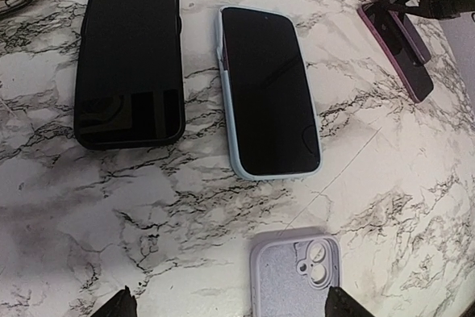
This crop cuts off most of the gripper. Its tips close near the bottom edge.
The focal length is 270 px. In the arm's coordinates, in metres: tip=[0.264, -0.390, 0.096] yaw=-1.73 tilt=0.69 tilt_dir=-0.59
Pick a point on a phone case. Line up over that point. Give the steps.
Phone case: pixel (289, 285)
Spot straight below the gripper: (189, 266)
Offset right in the picture ≈ 0.075 m
Offset up in the picture ≈ -0.022 m
Picture right, in the arm's axes = (cos(yaw), sin(yaw)) = (cos(-1.73), sin(-1.73)) = (-0.159, -0.987)
Picture up, in the arm's axes = (-sin(yaw), cos(yaw)) = (0.987, -0.159)
Move = offset right · picture right + offset up · picture up = 0.075 · (-0.159, -0.987) + (-0.022) · (0.987, -0.159) = (-0.034, -0.071) m
Target = tip + move = (0.264, -0.390) + (-0.034, -0.071) = (0.230, -0.461) m
Length of the move = √((-0.034)² + (-0.071)²) = 0.079 m
Lined up before moving (within 0.02 m)? 0.079 ≥ 0.02, so no
